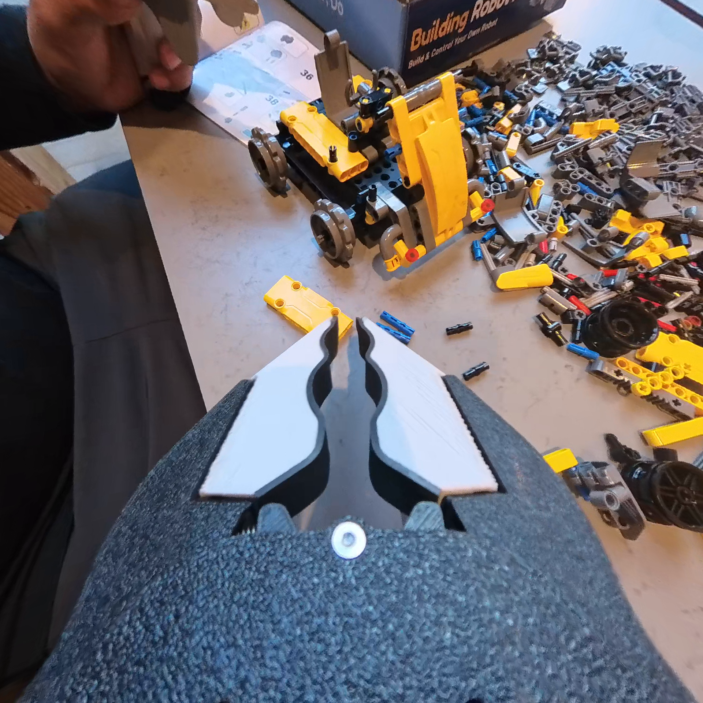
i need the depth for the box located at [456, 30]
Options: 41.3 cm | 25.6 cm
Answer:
25.6 cm
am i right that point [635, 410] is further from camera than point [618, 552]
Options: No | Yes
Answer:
Yes
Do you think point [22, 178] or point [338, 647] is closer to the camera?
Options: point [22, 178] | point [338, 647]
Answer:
point [338, 647]
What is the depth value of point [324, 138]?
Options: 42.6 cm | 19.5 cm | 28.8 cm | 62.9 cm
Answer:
19.5 cm
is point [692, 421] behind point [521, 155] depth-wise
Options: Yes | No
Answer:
No
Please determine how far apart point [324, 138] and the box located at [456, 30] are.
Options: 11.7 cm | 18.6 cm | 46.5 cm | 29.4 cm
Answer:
18.6 cm
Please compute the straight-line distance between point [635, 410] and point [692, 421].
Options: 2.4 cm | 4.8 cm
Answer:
2.4 cm
